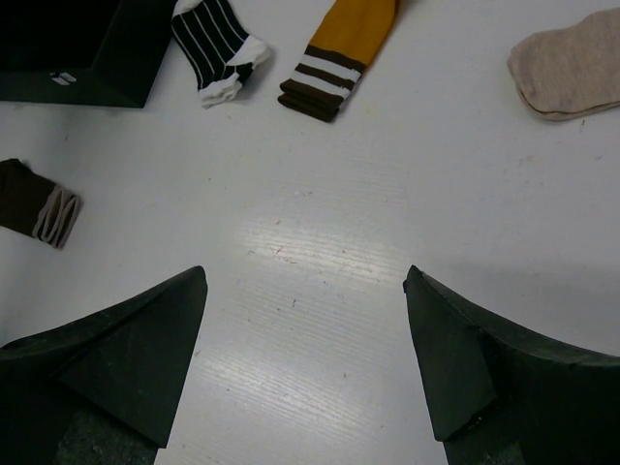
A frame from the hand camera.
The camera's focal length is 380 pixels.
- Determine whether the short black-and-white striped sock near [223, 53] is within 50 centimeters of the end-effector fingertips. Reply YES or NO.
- YES
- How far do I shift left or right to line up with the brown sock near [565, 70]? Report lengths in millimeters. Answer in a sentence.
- The horizontal offset in the image from the tool tip to the brown sock near [565, 70] is 198 millimeters to the right.
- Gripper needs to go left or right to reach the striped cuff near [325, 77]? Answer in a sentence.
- Relative to my fingers, the striped cuff near [325, 77] is on my right.
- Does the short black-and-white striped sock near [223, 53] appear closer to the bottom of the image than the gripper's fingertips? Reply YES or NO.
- NO.
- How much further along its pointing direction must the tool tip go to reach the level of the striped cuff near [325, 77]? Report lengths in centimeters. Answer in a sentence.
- Along the gripper's pointing direction, the striped cuff near [325, 77] lies ahead of the fingertips by 28.3 centimeters.
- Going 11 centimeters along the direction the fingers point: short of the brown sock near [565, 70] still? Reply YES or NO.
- YES
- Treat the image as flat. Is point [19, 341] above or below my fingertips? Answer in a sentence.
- In the image, point [19, 341] is below the fingertips.
